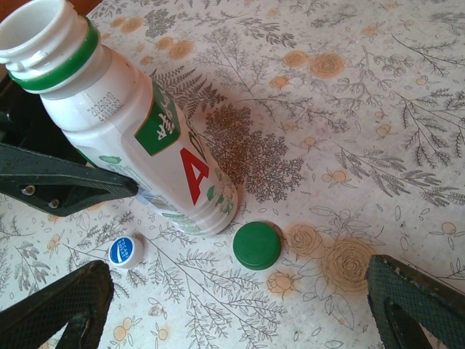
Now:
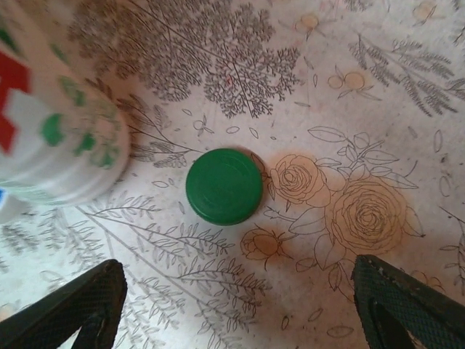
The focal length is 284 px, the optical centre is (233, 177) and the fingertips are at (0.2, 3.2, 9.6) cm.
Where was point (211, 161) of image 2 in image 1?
[248, 230]
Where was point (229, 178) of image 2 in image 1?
[259, 240]
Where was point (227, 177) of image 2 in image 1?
[258, 239]
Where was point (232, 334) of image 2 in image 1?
[261, 342]
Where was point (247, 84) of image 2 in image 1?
[271, 182]
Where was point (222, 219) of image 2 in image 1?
[255, 266]
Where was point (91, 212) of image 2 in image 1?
[177, 262]
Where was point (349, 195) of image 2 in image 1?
[337, 250]
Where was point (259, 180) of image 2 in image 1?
[278, 241]
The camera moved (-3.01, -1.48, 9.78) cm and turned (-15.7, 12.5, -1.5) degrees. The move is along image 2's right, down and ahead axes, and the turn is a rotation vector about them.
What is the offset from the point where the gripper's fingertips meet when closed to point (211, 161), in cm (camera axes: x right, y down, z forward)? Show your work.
In image 1: (248, 230)
Lens distortion: small
With the camera's turn undone = (248, 230) rotated by (15.7, -12.5, 1.5) degrees = (185, 151)
Parallax in x = 185 - 211 = -26 px
Pixels from centre = 185 - 233 = -48 px
Depth = (focal length × move right - pixels from centre × move ahead) / parallax = (284 × (-3.01) - (-48) × 9.78) / (-26) = (-854.84 - (-469.44)) / (-26) = -385.4 / (-26) = 14.8 cm
Right of the camera = (x - centre x) × depth / focal length = (211 - 233) × 14.8 / 284 = -1.1 cm
Down from the camera = (y - centre y) × depth / focal length = (161 - 177) × 14.8 / 284 = -0.8 cm
From the fingertips = (right, down, depth) - fingertips = (-1.1, -0.8, 14.8) - (0.2, 3.2, 9.6) = (-1.3, -4.0, 5.2) cm
Between the fingers? no
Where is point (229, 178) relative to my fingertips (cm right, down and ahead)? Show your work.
In image 1: (259, 240)
Lens distortion: small
With the camera's turn undone = (259, 240) rotated by (15.7, -12.5, 1.5) degrees = (196, 161)
Parallax in x = 196 - 229 = -33 px
Pixels from centre = 196 - 233 = -37 px
Depth = (focal length × move right - pixels from centre × move ahead) / parallax = (284 × (-3.01) - (-37) × 9.78) / (-33) = (-854.84 - (-361.86)) / (-33) = -492.98 / (-33) = 14.9 cm
Right of the camera = (x - centre x) × depth / focal length = (229 - 233) × 14.9 / 284 = -0.2 cm
Down from the camera = (y - centre y) × depth / focal length = (178 - 177) × 14.9 / 284 = 0.1 cm
From the fingertips = (right, down, depth) - fingertips = (-0.2, 0.1, 14.9) - (0.2, 3.2, 9.6) = (-0.4, -3.1, 5.3) cm
Between the fingers? no
